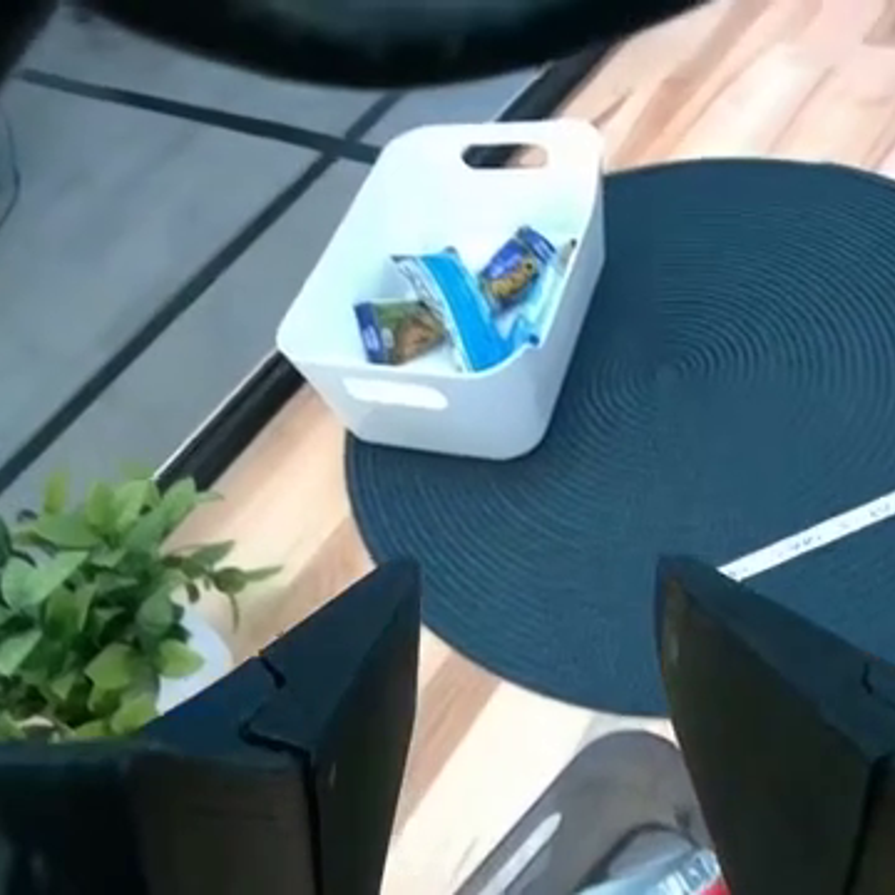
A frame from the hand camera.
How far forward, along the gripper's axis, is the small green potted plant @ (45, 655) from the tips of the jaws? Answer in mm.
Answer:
151 mm ahead.
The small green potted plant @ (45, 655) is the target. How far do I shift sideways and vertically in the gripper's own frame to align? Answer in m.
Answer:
It's 0.164 m left and 0.112 m down in the gripper's frame.
